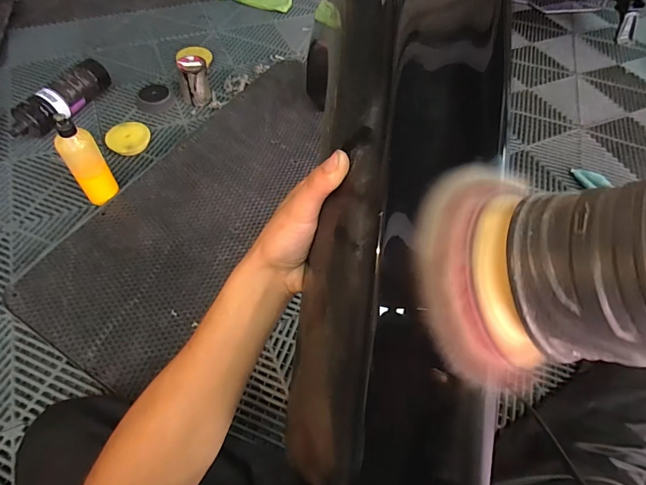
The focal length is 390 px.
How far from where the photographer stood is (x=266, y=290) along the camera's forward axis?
323 mm

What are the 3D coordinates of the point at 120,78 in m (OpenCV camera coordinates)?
(-0.543, -0.442, 0.989)

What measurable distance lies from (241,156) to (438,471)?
789mm

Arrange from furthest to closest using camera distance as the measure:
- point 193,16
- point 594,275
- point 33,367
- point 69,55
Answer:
point 193,16 > point 69,55 > point 33,367 > point 594,275

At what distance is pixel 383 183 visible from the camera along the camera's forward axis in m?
0.24

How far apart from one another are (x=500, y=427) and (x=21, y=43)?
5.097 feet

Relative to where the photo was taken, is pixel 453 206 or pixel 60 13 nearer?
pixel 453 206

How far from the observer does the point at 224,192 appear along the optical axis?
836 mm

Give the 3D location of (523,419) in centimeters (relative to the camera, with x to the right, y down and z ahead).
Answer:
(31.3, 27.7, 63.8)

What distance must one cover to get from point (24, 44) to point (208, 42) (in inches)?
21.60

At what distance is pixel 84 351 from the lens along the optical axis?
0.64m

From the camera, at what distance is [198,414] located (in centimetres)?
31.0

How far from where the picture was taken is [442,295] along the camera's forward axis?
0.593ft

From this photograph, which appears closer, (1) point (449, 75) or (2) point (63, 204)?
(1) point (449, 75)

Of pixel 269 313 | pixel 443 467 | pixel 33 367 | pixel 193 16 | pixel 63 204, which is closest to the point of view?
pixel 443 467

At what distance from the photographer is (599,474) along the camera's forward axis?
513 mm

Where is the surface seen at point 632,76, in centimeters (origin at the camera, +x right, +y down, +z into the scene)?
(97.0, -52.5, 123.6)

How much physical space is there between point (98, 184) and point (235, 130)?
330mm

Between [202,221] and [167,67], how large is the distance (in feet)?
1.87

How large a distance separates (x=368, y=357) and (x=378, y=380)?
14mm

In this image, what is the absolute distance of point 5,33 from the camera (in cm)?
109.7

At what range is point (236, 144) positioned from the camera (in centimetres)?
90.3

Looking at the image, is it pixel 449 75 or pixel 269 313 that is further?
pixel 269 313
